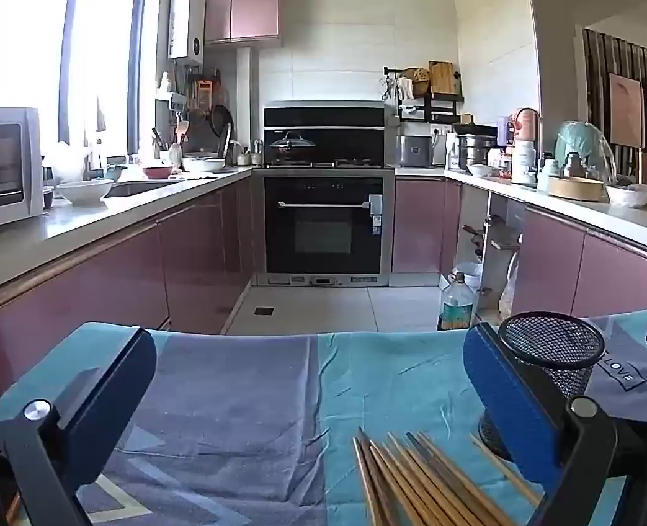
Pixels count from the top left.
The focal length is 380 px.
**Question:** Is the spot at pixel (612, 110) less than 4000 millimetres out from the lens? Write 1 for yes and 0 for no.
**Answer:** 1

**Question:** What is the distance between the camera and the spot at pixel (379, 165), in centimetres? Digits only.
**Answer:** 263.3

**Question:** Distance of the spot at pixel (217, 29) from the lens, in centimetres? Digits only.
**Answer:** 229.9

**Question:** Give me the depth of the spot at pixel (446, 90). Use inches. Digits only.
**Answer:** 102.3

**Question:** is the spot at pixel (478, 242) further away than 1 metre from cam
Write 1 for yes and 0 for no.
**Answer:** 1

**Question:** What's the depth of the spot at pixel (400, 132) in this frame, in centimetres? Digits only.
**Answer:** 274.5

